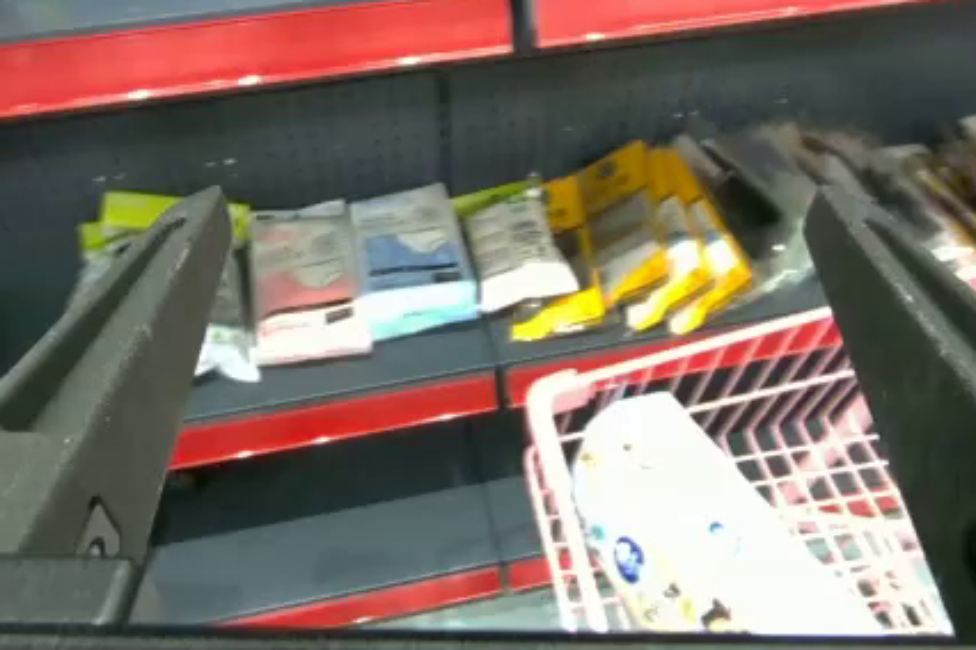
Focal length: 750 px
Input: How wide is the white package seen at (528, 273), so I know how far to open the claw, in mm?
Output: 89 millimeters
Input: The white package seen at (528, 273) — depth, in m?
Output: 0.767 meters
